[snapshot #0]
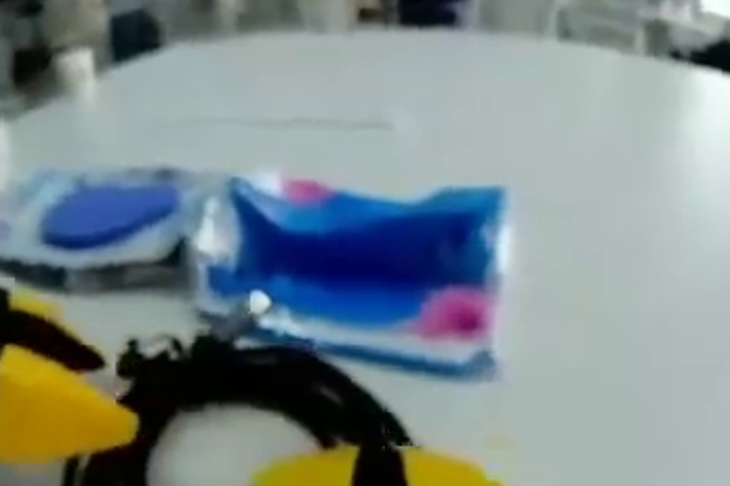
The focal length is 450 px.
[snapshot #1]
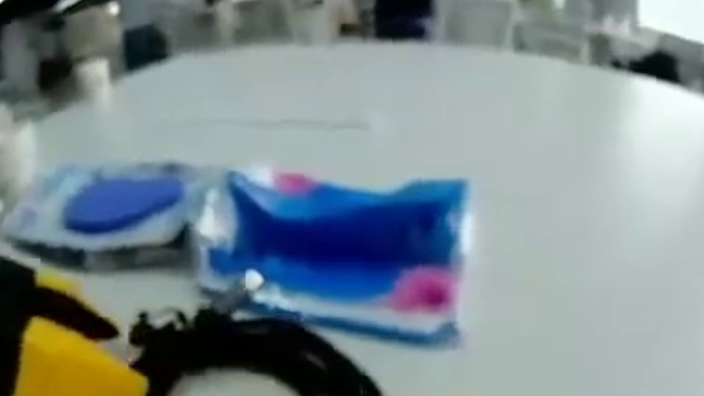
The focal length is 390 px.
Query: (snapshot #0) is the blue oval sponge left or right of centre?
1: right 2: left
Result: 2
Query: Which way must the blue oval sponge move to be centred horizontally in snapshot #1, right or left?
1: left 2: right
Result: 2
